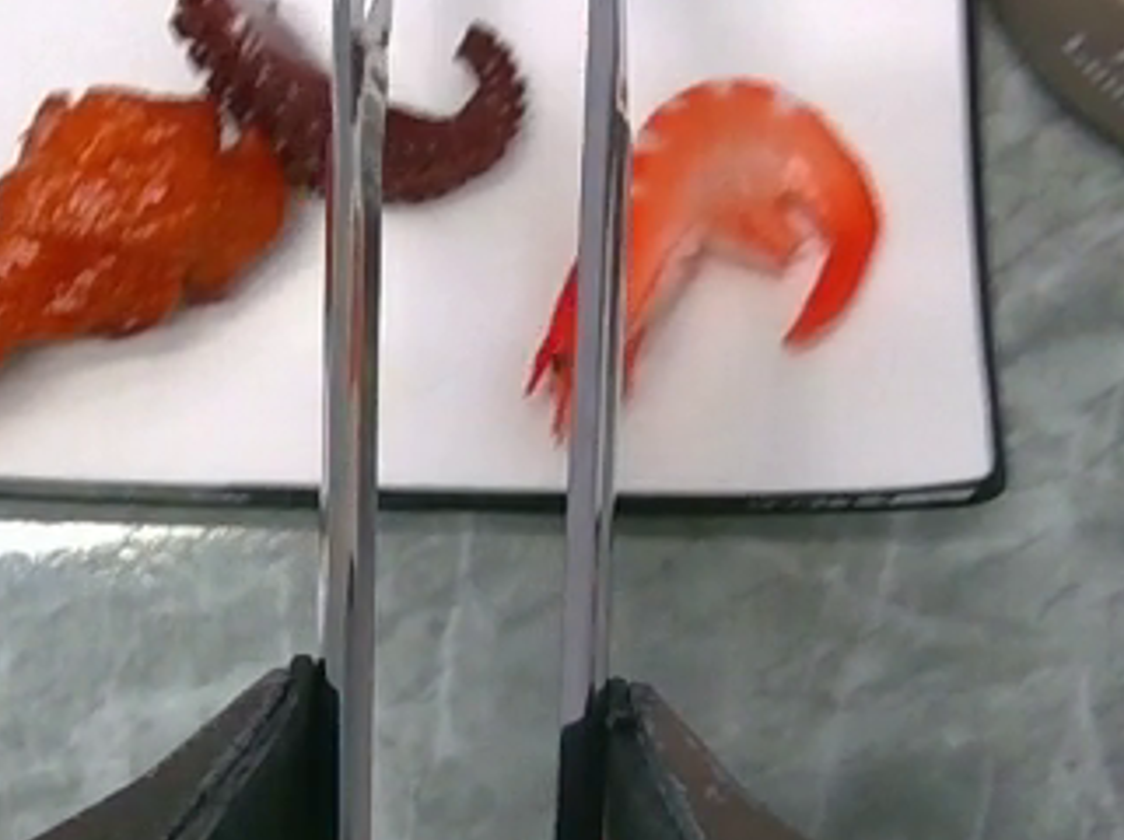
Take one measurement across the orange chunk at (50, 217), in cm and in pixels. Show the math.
Actual size: about 3.1 cm
Opposite edges: (22, 152), (104, 338)
Apparent size = sqrt((104 - 22)^2 + (338 - 152)^2) = 203 px
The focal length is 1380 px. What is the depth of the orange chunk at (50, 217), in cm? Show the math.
Distance from the camera = focal length * actual size / apparent size = 1380 * 3.1 / 203 = 21.1 cm
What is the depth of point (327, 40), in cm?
24.3
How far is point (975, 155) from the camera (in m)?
0.244
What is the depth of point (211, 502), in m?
0.231
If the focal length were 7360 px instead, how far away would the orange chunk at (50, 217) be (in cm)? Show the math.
Distance from the camera = focal length * actual size / apparent size = 7360 * 3.1 / 203 = 112.4 cm
